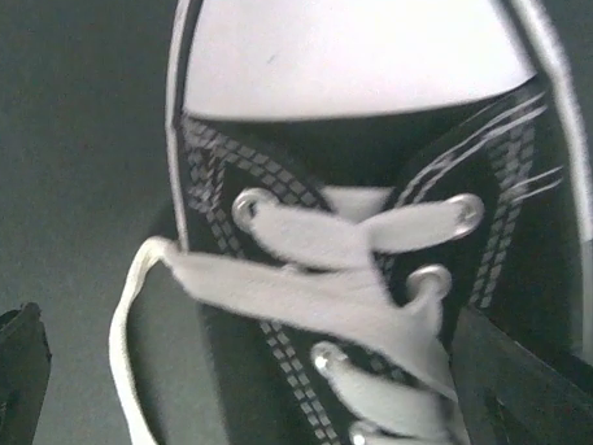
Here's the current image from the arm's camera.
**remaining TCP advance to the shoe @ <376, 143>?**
2.9 centimetres in the pointing direction.

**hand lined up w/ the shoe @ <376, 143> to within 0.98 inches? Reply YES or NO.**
NO

